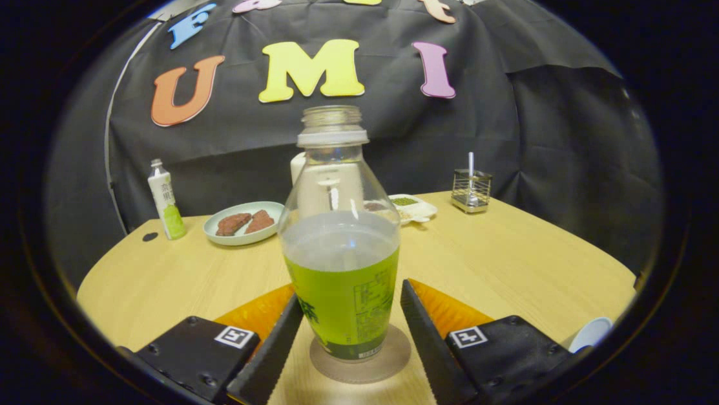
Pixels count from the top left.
Please tell me the depth of the surface at <507, 158> as seen from the camera.
That's 721mm.
Out of the surface at <381, 134> and the surface at <303, 306>, which is closer in?
Pretty sure it's the surface at <303, 306>.
Looking at this photo, is the surface at <351, 213> farther from the camera than the surface at <199, 294>? Yes or no?
no
If I'm looking through this camera, how far away is the surface at <365, 222>?
Roughly 88mm.
Estimate how far from the lens the surface at <310, 224> is.
I'd estimate 86mm.
Q: distance between the surface at <351, 213> and the surface at <199, 294>?
Estimated: 268mm.
